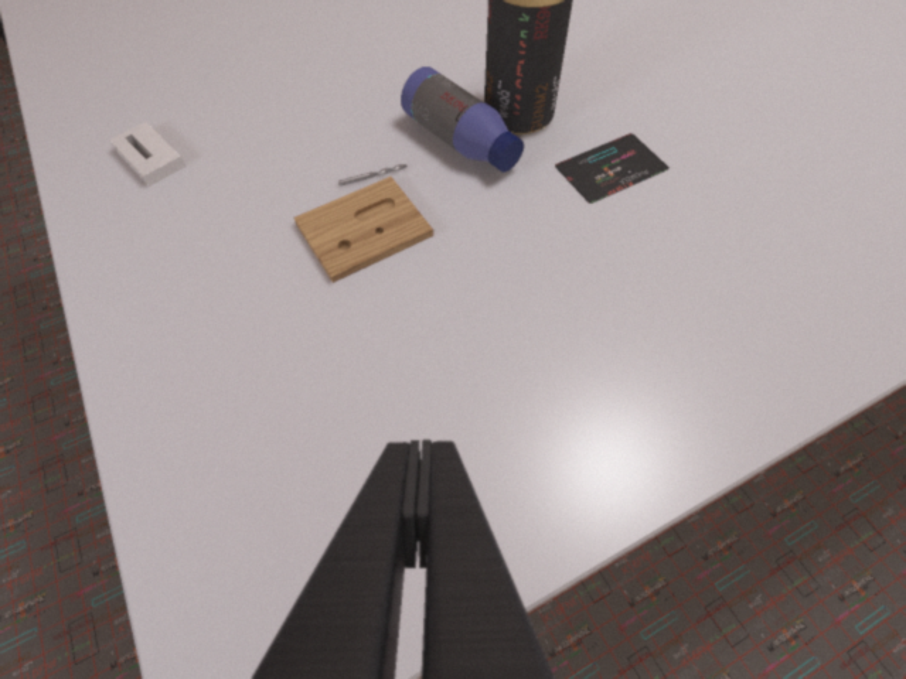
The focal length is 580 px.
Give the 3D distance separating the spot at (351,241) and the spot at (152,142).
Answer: about 21.7 cm
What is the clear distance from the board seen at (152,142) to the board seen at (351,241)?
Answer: about 12.6 cm
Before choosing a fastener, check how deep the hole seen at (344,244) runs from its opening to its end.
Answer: about 0.6 cm
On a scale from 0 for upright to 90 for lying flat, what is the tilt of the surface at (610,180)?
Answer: about 90°
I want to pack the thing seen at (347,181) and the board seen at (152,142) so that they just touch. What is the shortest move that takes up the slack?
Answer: about 13.9 cm
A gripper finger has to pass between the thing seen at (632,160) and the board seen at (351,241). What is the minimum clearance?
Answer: about 12.9 cm
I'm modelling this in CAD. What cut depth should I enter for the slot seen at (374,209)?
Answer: about 0.5 cm
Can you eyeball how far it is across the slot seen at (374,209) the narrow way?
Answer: about 1.4 cm
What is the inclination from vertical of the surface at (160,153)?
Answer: about 89°
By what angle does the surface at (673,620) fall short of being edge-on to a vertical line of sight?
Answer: about 90°
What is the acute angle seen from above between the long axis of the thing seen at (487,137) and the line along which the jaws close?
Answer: about 49°
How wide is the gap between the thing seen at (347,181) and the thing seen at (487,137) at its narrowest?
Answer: about 3.7 cm
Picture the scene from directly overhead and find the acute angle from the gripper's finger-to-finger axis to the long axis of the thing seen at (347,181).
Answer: about 19°
